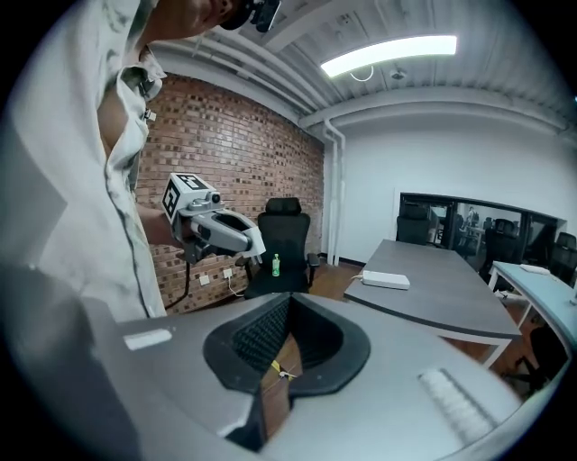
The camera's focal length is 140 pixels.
point (212, 229) depth from viewpoint (metres)	0.17
camera-to-point (272, 165) distance (metres)	1.55
lens-to-point (323, 159) distance (metres)	2.38
point (235, 157) observed depth (metres)	1.20
camera depth of point (375, 172) (metres)	1.81
greater camera distance (point (360, 221), point (280, 159))	point (360, 221)
